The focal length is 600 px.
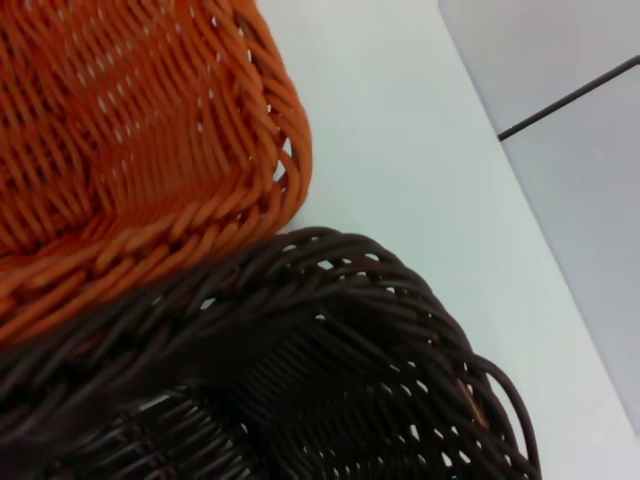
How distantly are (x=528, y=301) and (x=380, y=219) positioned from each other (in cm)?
9.8

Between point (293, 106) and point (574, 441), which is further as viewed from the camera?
point (574, 441)

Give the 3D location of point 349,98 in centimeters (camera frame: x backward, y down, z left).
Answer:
(-29.9, -7.1, -1.1)

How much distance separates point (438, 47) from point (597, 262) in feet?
0.476

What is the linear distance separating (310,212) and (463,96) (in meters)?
0.126

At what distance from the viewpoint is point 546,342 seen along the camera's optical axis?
0.322m

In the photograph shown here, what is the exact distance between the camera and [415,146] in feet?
1.025

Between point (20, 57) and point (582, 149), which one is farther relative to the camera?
point (582, 149)

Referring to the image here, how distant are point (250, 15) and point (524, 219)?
0.218 meters

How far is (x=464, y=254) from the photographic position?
1.018 feet

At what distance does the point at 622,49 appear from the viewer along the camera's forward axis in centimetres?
28.2

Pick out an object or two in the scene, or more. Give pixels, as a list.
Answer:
- orange basket (150, 151)

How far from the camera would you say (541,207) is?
0.338 meters

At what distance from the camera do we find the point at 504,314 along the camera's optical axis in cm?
31.3

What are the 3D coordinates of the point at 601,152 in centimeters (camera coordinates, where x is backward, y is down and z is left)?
(-30.4, -4.4, -13.7)

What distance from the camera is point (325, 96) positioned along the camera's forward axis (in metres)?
0.293

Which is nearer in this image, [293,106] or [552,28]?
[293,106]

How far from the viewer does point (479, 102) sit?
0.344 meters
